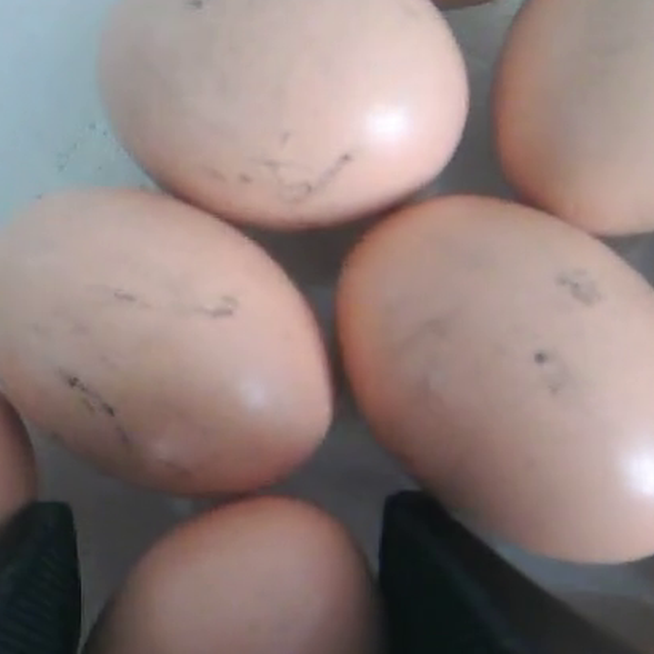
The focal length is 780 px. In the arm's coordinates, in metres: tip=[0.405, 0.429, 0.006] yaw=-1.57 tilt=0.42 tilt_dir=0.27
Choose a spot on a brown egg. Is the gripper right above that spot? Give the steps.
Brown egg: pixel (239, 638)
Spot straight below the gripper: (227, 558)
Gap right in the image ≈ 0.004 m
Gap up in the image ≈ -0.001 m
Image right, in the arm's axes = (cos(yaw), sin(yaw)) = (cos(-1.57), sin(-1.57)) = (0.001, -1.000)
Image up, in the arm's axes = (-sin(yaw), cos(yaw)) = (1.000, 0.001)
Move = gap right × image right + gap up × image up = 0.004 × (0.001, -1.000) + (-0.001) × (1.000, 0.001) = (-0.001, -0.004) m
Goal = tip + move = (0.405, 0.429) + (-0.001, -0.004) = (0.404, 0.425) m
Distance to move = √((-0.001)² + (-0.004)²) = 0.004 m
Lined up (within 0.02 m)? 0.004 < 0.02, so yes
